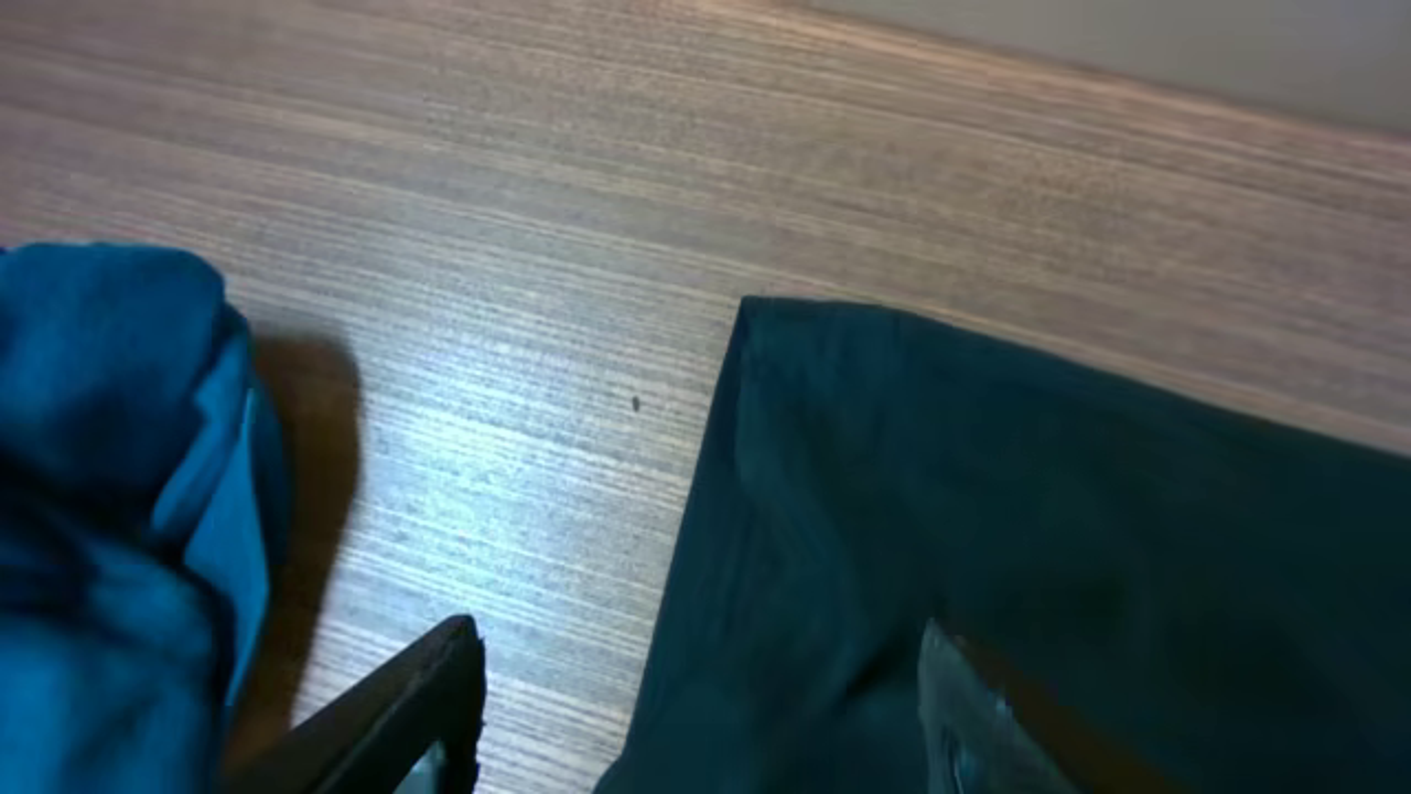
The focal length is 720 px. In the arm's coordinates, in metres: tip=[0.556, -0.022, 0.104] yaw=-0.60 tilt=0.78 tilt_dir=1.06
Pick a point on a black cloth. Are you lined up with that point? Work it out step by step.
Black cloth: at (1154, 539)
Spot straight below the gripper: (736, 644)
Gap right in the picture ≈ 0.115 m
Gap up in the picture ≈ 0.028 m
Picture right, in the arm's axes = (cos(yaw), sin(yaw)) = (cos(-0.60), sin(-0.60)) = (0.825, -0.565)
Picture up, in the arm's axes = (-sin(yaw), cos(yaw)) = (0.565, 0.825)
Move = gap right * picture right + gap up * picture up = 0.115 * (0.825, -0.565) + 0.028 * (0.565, 0.825) = (0.111, -0.042) m
New position = tip + move = (0.556, -0.022) + (0.111, -0.042) = (0.667, -0.064) m
Distance to move = sqrt(0.111^2 + (-0.042)^2) = 0.119 m
Lined up (within 0.02 m)? 0.119 >= 0.02, so no
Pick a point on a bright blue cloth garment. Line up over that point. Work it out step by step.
Bright blue cloth garment: at (144, 477)
Spot straight below the gripper: (736, 644)
Gap right in the picture ≈ -0.158 m
Gap up in the picture ≈ 0.042 m
Picture right, in the arm's axes = (cos(yaw), sin(yaw)) = (cos(-0.60), sin(-0.60)) = (0.825, -0.565)
Picture up, in the arm's axes = (-sin(yaw), cos(yaw)) = (0.565, 0.825)
Move = gap right * picture right + gap up * picture up = -0.158 * (0.825, -0.565) + 0.042 * (0.565, 0.825) = (-0.107, 0.124) m
New position = tip + move = (0.556, -0.022) + (-0.107, 0.124) = (0.449, 0.102) m
Distance to move = sqrt((-0.107)^2 + 0.124^2) = 0.164 m
Lined up before the move (within 0.02 m)? 0.164 >= 0.02, so no
